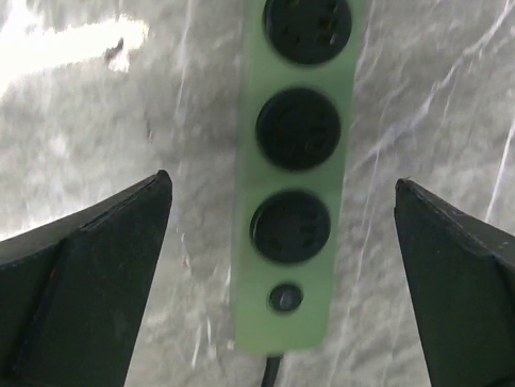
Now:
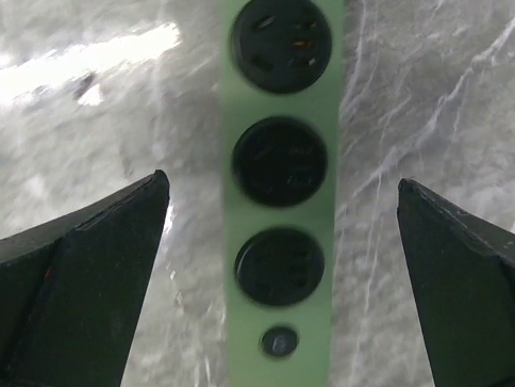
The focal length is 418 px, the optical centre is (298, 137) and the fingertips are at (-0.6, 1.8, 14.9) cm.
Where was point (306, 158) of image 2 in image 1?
[322, 126]
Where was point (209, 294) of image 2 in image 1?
[216, 257]
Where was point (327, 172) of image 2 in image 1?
[339, 140]
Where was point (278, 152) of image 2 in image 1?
[298, 119]
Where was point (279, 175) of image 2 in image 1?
[297, 140]
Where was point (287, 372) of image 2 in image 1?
[291, 327]
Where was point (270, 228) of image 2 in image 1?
[285, 190]
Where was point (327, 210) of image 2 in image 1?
[336, 176]
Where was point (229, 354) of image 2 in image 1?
[234, 313]
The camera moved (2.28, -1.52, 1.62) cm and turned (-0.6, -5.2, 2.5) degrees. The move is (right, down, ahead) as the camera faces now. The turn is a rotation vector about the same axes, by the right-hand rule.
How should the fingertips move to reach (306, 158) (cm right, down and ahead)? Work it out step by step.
Same point in image 1: (322, 126)
Lens distortion: small
Corrected for the turn = (322, 126) rotated by (0.6, 5.2, -2.5) degrees = (360, 120)
Shift in x = 360 − 306 = 54 px
Pixels from centre = 360 − 298 = 62 px
Depth = (focal length × move right − pixels from centre × move ahead) ÷ shift = (418 × 2.28 − 62 × 1.62) ÷ 54 = (953.04 − 100.44) ÷ 54 = 852.6 ÷ 54 = 15.8 cm
Right of the camera = (x − centre x) × depth ÷ focal length = (306 − 298) × 15.8 ÷ 418 = 0.3 cm
Down from the camera = (y − centre y) × depth ÷ focal length = (158 − 137) × 15.8 ÷ 418 = 0.8 cm
From the fingertips = (right, down, depth) − fingertips = (0.3, 0.8, 15.8) − (-0.6, 1.8, 14.9) = (0.9, -1.0, 0.9) cm
Would the fingertips close on that exact spot? maybe
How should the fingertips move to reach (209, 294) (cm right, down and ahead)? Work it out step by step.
Same point in image 1: (216, 257)
Lens distortion: small
Corrected for the turn = (216, 257) rotated by (0.6, 5.2, -2.5) degrees = (260, 253)
Shift in x = 260 − 209 = 51 px
Pixels from centre = 260 − 298 = -38 px
Depth = (focal length × move right − pixels from centre × move ahead) ÷ shift = (418 × 2.28 − (-38) × 1.62) ÷ 51 = (953.04 − (-61.56)) ÷ 51 = 1014.6 ÷ 51 = 19.9 cm
Right of the camera = (x − centre x) × depth ÷ focal length = (209 − 298) × 19.9 ÷ 418 = -4.2 cm
Down from the camera = (y − centre y) × depth ÷ focal length = (294 − 137) × 19.9 ÷ 418 = 7.5 cm
From the fingertips = (right, down, depth) − fingertips = (-4.2, 7.5, 19.9) − (-0.6, 1.8, 14.9) = (-3.6, 5.7, 5.0) cm
Would the fingertips close on that exact spot? no
